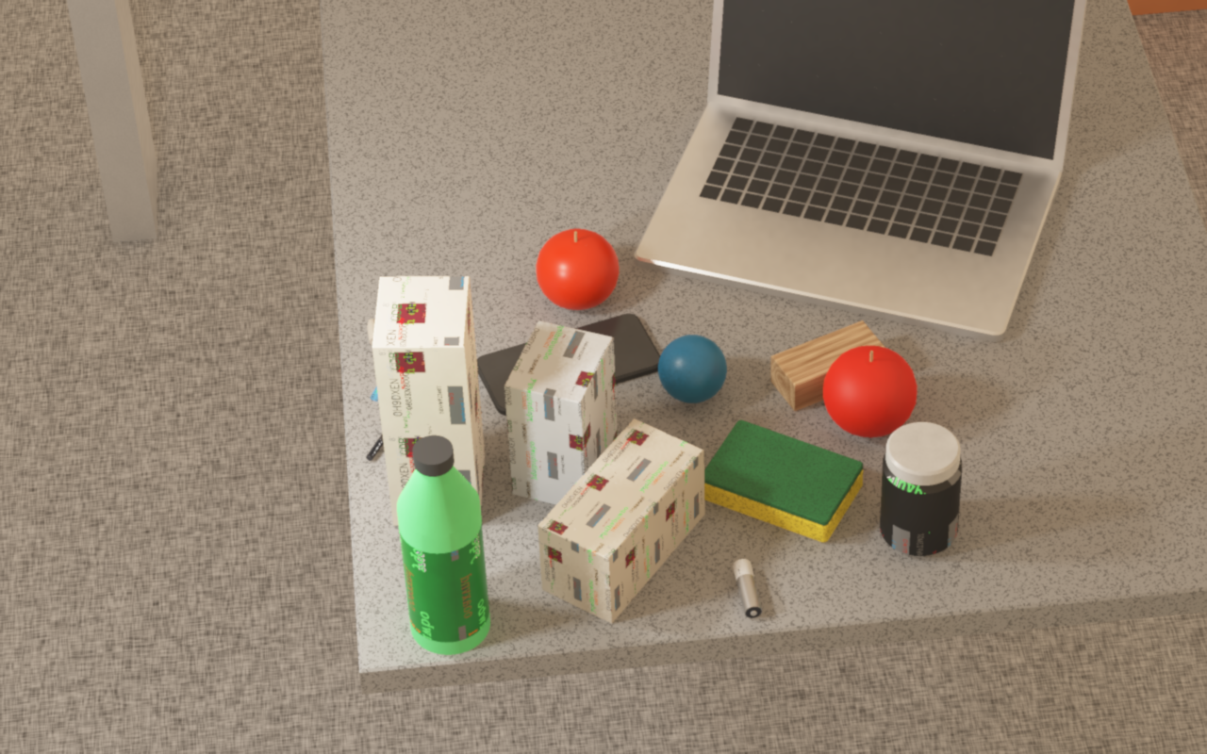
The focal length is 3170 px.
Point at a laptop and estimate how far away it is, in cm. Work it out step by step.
Location: (876, 155)
Opposite edges: (707, 101), (1061, 175)
Size in the image = √((1061 − 707)² + (175 − 101)²) = 362 px
Real size ≈ 32.7 cm
Depth = focal length × real size ÷ size in the image = 3170 × 32.7 ÷ 362 = 286.4 cm
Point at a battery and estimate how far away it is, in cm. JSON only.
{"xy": [747, 588], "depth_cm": 246.0}
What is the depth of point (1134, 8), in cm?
427.8
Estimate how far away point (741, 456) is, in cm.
254.2
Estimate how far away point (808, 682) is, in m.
3.495
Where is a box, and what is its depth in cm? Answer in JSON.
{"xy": [427, 375], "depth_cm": 241.4}
